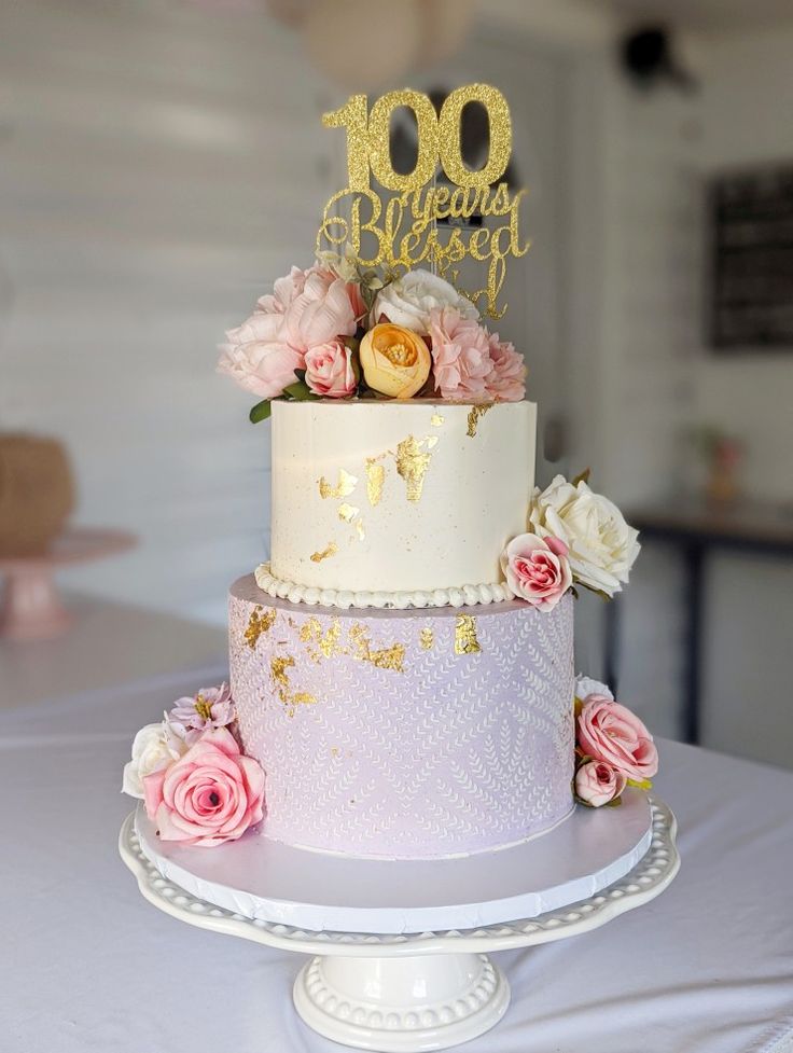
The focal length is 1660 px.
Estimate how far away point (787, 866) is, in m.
1.154
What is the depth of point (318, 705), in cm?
96.2
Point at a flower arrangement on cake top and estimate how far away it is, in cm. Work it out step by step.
Location: (369, 342)
Opposite edges: (226, 333), (522, 357)
Size in pixels = sqrt((522 - 226)^2 + (357 - 333)^2) = 297 px
Real size ≈ 17.5 cm
Distance from the camera = focal length * real size / size in pixels = 1660 * 17.5 / 297 = 97.8 cm
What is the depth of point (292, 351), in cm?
99.0
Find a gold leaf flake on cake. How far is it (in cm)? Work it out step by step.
Location: (413, 465)
Opposite edges: (412, 435), (415, 500)
Size in pixels = sqrt((415 - 412)^2 + (500 - 435)^2) = 65 px
Real size ≈ 3.7 cm
Distance from the camera = focal length * real size / size in pixels = 1660 * 3.7 / 65 = 94.5 cm
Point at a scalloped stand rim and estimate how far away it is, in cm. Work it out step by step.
Location: (420, 963)
Opposite edges: (157, 906), (670, 881)
Size in pixels = sqrt((670 - 157)^2 + (906 - 881)^2) = 514 px
Real size ≈ 29.3 cm
Distance from the camera = focal length * real size / size in pixels = 1660 * 29.3 / 514 = 94.6 cm
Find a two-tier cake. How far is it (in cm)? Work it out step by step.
Location: (404, 549)
Opposite edges: (388, 856), (420, 96)
Size in pixels = sqrt((420 - 388)^2 + (856 - 96)^2) = 761 px
Real size ≈ 44.6 cm
Distance from the camera = focal length * real size / size in pixels = 1660 * 44.6 / 761 = 97.3 cm
